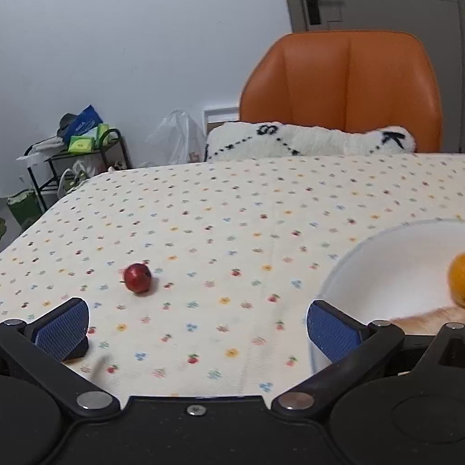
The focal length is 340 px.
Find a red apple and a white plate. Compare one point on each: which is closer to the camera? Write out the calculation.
Red apple: at (136, 278), depth ≈ 27.0 cm
White plate: at (394, 276), depth ≈ 20.3 cm
Depths: 20.3 < 27.0
Closer: white plate
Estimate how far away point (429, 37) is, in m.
1.14
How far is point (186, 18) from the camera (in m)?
1.45
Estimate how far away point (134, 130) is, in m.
1.87
